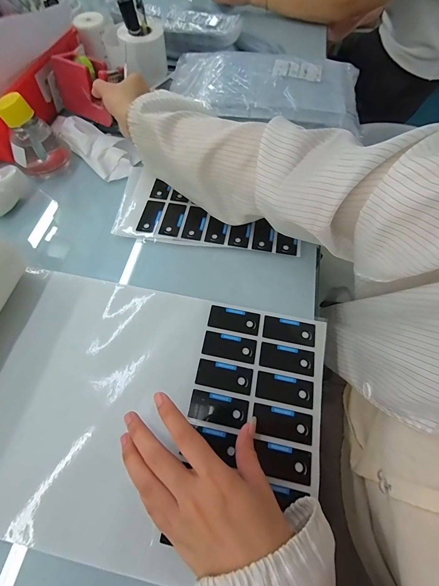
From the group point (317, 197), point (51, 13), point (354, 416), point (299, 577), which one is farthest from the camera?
point (51, 13)

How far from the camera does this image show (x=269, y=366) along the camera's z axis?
1.074ft

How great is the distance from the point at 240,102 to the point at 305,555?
469 millimetres

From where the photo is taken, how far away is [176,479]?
9.04 inches

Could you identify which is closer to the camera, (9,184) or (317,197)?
(317,197)

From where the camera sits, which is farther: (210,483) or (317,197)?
(317,197)

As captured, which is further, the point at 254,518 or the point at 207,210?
the point at 207,210

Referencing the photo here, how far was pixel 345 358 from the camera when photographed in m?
0.36

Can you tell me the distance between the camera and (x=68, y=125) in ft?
1.46

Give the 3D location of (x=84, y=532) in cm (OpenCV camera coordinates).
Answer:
(-11.4, 19.9, 25.4)

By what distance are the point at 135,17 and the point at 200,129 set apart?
315 mm

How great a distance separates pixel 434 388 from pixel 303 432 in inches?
4.83

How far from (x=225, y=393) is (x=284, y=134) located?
0.28m

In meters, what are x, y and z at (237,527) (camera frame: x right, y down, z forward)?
(0.012, 0.161, 0.214)

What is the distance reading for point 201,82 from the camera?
40.6 cm

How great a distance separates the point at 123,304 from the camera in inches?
14.16

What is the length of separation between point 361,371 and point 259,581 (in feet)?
0.69

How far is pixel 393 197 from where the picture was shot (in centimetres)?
22.3

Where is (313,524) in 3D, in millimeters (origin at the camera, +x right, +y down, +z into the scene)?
(69, 169, 229)

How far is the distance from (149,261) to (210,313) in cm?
11.7

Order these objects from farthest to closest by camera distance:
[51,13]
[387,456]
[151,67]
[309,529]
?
[151,67] > [51,13] > [387,456] > [309,529]

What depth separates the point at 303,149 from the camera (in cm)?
28.2

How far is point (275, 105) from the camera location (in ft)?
1.23
